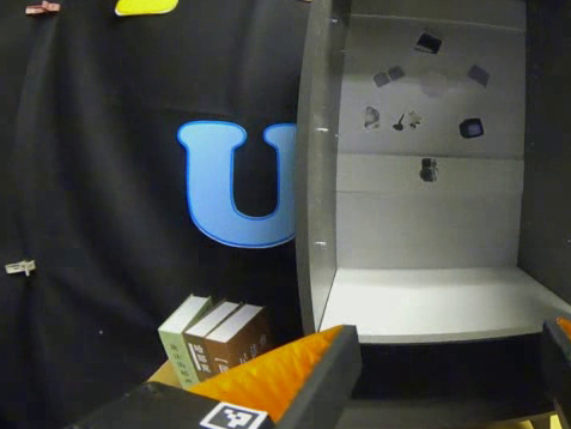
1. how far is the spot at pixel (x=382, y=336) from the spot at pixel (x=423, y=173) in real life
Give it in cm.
The spot at pixel (x=382, y=336) lies at a distance from the spot at pixel (x=423, y=173) of about 37.2cm.
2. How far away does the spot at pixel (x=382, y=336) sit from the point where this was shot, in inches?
Measured from the camera, the spot at pixel (x=382, y=336) is 17.3in away.
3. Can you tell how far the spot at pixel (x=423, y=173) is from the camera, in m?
The depth of the spot at pixel (x=423, y=173) is 0.666m.
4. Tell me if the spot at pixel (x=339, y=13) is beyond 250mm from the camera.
yes
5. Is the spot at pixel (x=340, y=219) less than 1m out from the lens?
yes
